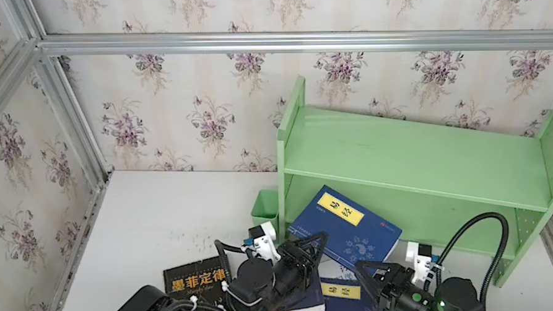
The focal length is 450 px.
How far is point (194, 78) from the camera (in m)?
1.101
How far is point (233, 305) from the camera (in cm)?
72.1
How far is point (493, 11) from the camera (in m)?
0.980
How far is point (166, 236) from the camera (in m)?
1.099
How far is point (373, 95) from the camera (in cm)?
113.5
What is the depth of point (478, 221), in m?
0.807
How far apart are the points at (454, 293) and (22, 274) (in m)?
0.854
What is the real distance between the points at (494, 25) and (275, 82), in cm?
50.9
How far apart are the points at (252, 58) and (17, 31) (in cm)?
48.3
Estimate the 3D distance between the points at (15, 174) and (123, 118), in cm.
32.8
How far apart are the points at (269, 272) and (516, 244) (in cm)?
53.4
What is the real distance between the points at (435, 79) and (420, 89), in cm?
4.1
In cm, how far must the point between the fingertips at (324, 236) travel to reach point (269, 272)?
19.1
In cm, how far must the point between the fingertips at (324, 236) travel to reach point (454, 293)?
26.8
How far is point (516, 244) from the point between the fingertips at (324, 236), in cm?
39.9
